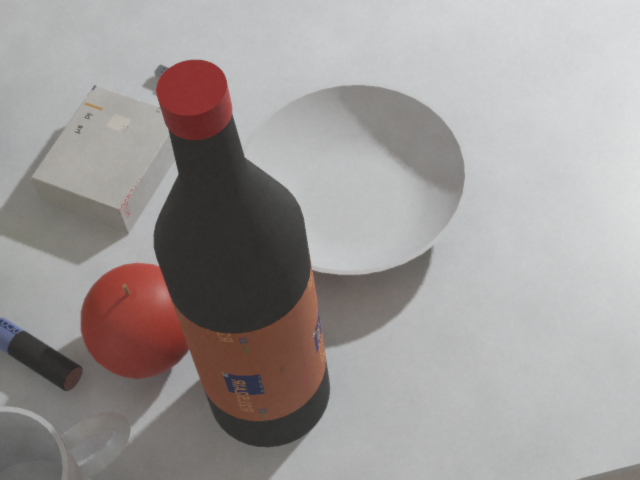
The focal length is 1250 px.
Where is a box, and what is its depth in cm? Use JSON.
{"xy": [107, 160], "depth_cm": 84.5}
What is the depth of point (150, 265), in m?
0.769
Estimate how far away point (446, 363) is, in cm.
78.0
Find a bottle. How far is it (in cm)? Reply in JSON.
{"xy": [238, 270], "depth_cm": 59.3}
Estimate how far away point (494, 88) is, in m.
0.890
